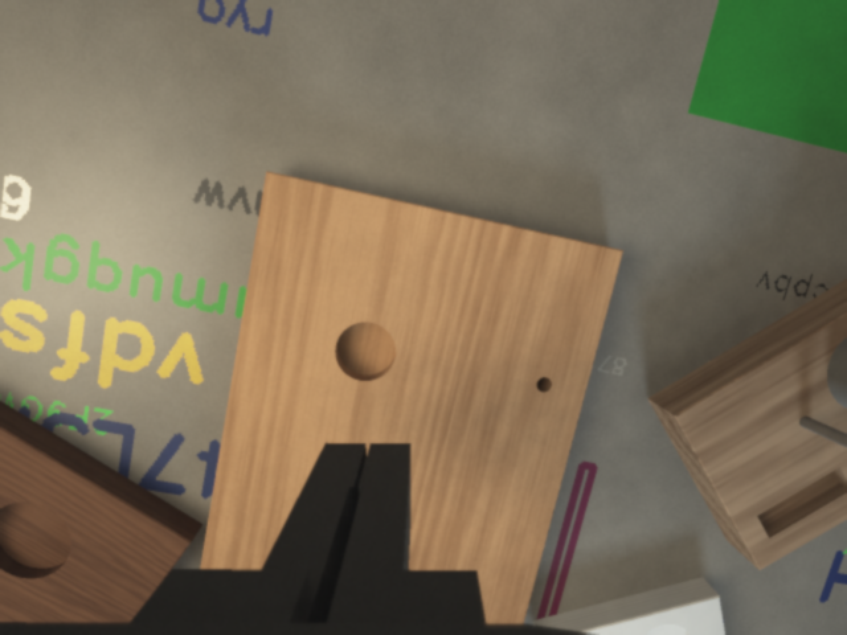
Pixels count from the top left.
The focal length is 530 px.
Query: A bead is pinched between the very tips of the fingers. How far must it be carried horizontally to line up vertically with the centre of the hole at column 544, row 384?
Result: roughly 60 millimeters
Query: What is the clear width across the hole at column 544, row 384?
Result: roughly 5 millimeters
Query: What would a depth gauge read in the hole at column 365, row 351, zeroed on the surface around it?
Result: roughly 8 millimeters
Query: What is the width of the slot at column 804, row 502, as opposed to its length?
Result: roughly 10 millimeters
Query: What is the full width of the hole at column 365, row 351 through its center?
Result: roughly 20 millimeters
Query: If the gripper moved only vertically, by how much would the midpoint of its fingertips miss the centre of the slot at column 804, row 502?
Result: roughly 154 millimeters
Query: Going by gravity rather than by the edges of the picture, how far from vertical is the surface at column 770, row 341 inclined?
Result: roughly 0°
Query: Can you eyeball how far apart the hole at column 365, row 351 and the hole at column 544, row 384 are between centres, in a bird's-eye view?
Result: roughly 62 millimeters
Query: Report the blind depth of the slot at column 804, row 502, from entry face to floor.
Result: roughly 5 millimeters
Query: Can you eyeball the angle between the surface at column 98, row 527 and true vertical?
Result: roughly 90°
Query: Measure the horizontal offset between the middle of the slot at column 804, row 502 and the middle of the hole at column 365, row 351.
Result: roughly 163 millimeters
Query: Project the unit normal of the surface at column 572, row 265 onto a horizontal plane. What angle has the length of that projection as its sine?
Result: roughly 0°
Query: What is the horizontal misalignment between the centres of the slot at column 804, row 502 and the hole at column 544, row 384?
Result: roughly 102 millimeters
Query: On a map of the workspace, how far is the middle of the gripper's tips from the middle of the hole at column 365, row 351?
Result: roughly 27 millimeters
